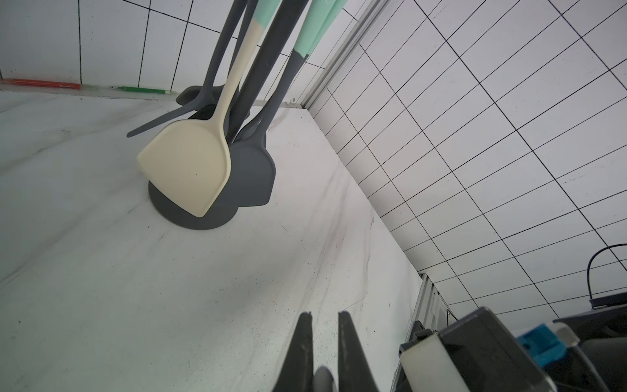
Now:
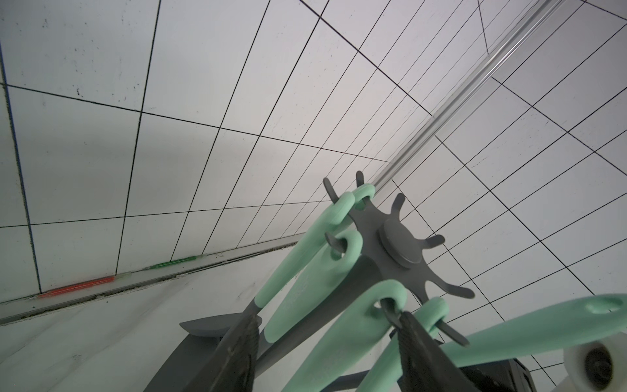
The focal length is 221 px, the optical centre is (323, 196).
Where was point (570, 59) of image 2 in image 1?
out of view
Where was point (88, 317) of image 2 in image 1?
[66, 105]
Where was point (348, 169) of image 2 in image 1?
hidden
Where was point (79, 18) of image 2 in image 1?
out of view
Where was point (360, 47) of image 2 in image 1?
out of view
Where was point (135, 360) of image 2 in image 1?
[126, 148]
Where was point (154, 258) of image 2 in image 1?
[120, 79]
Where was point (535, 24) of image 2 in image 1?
out of view
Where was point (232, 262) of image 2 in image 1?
hidden
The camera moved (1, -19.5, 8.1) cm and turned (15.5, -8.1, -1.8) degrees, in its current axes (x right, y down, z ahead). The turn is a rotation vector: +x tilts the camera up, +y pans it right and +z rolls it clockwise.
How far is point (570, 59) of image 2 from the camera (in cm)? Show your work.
Same point in image 1: out of view, so can't triangulate
Depth by eye ≈ 42.0 cm
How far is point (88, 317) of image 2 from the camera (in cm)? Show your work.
Same point in image 1: (66, 105)
Lens distortion: small, but non-square pixels can throw off triangulation
Depth by eye ≈ 30.8 cm
